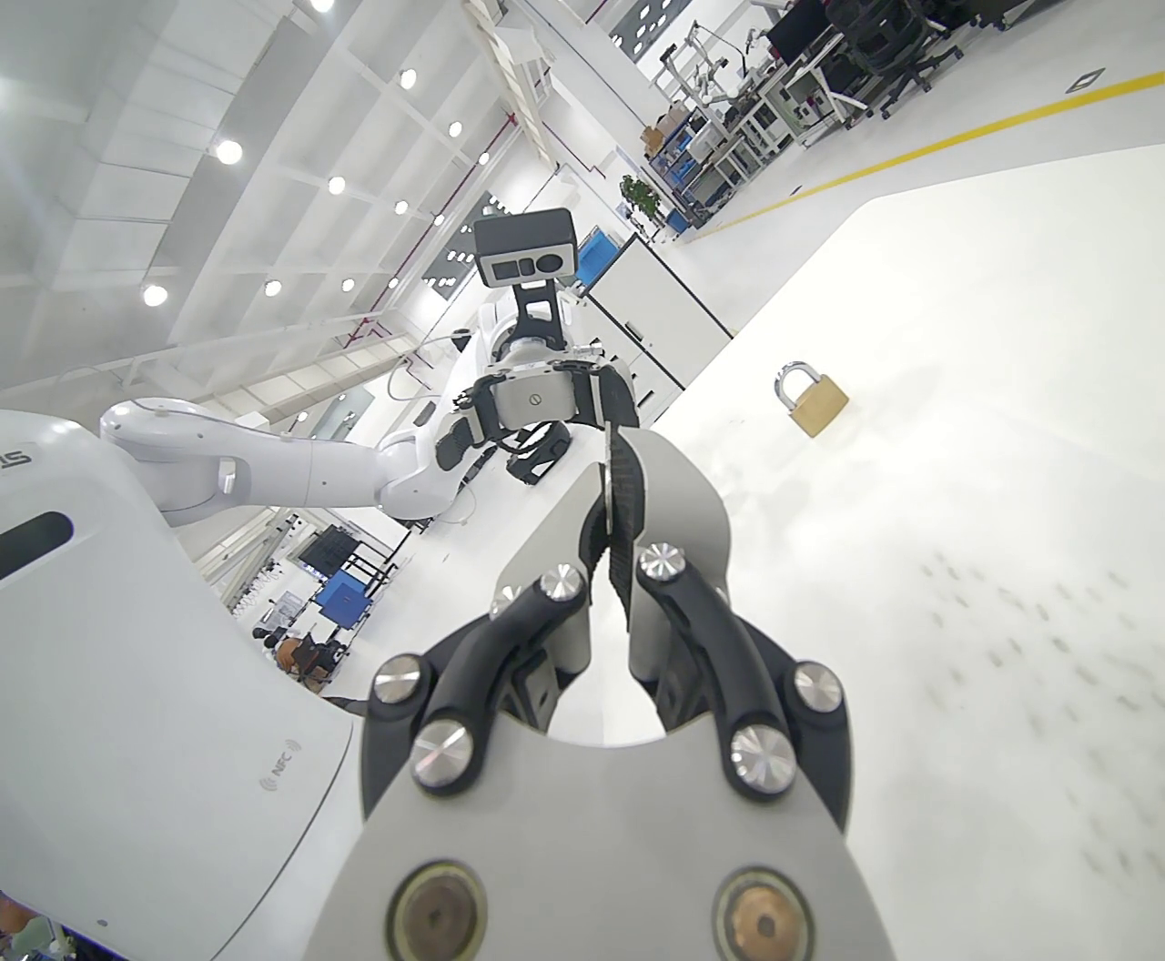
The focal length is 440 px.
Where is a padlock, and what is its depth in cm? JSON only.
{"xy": [823, 399], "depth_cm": 36.8}
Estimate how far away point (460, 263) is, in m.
5.886
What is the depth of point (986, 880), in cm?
12.9
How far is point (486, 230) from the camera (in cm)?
27.9
